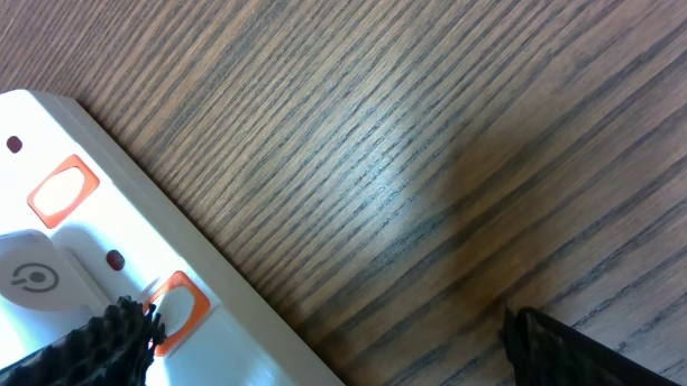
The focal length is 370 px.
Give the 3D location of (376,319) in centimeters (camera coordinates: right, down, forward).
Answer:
(1.0, 4.0, 11.4)

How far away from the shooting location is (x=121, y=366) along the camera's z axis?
79 mm

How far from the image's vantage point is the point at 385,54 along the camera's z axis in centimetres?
11.0

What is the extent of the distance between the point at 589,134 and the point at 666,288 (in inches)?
1.74

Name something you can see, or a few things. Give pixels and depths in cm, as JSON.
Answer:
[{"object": "grey power symbol", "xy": [34, 276], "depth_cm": 8.8}]

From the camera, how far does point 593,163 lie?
0.320 ft

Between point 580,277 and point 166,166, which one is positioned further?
point 166,166

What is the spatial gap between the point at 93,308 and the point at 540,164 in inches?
4.97

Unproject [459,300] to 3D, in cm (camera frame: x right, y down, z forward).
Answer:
(3.4, 3.2, 10.8)

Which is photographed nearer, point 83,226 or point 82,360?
point 82,360

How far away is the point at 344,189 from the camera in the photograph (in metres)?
0.115

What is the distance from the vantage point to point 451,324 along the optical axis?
0.109 meters

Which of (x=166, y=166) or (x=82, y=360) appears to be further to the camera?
(x=166, y=166)

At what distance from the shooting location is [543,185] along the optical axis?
0.101 m

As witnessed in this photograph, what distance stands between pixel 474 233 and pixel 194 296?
0.277 feet

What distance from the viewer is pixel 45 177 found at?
117 mm

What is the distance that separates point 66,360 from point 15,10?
162mm

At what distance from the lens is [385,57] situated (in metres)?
0.110
